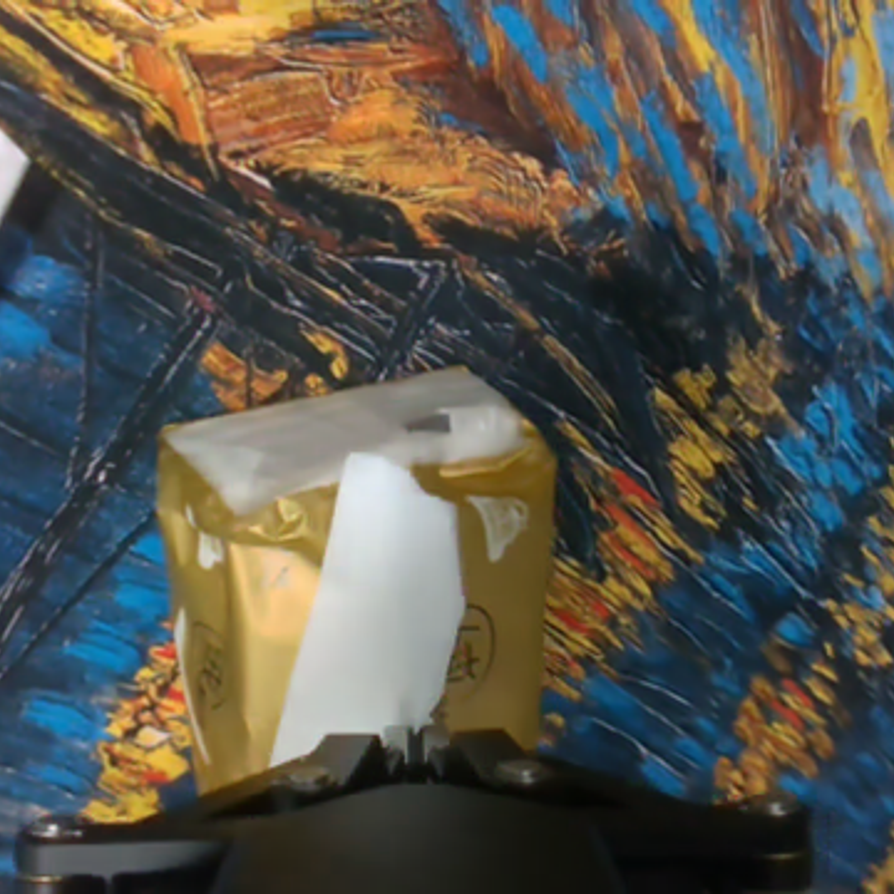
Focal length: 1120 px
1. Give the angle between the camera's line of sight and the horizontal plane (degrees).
53 deg
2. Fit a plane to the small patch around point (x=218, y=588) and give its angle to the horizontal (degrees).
77 deg
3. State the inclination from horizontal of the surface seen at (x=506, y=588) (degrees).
16 deg
